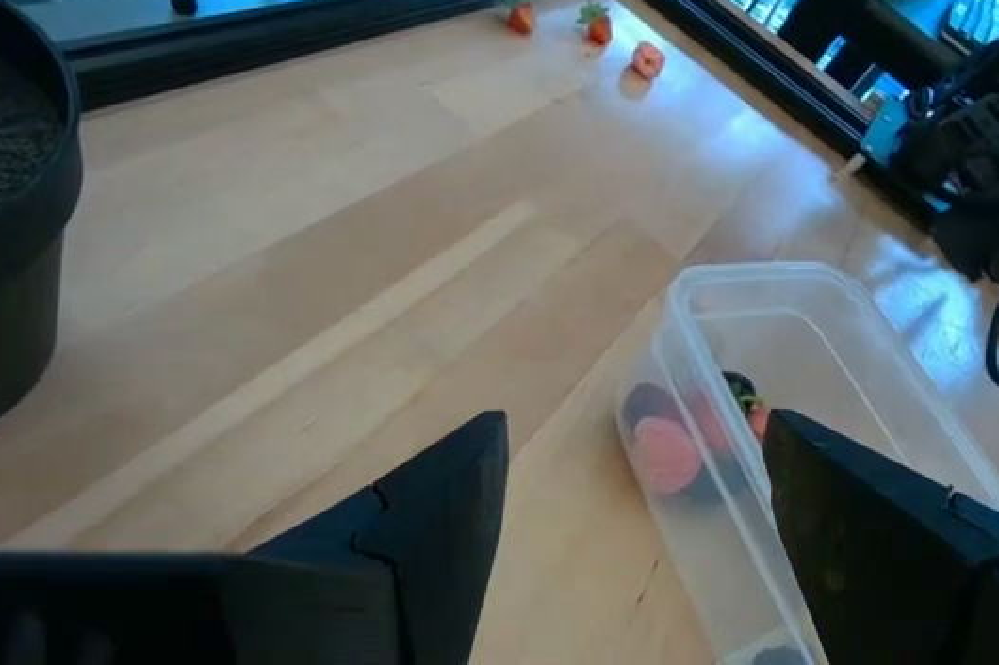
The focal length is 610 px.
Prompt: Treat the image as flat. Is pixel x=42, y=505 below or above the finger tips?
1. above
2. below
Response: 2

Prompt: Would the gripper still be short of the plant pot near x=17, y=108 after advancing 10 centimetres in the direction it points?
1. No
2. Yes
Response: 1

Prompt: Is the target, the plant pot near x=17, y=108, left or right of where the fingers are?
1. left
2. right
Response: 1

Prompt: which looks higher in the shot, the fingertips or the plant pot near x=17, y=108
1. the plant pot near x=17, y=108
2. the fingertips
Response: 1

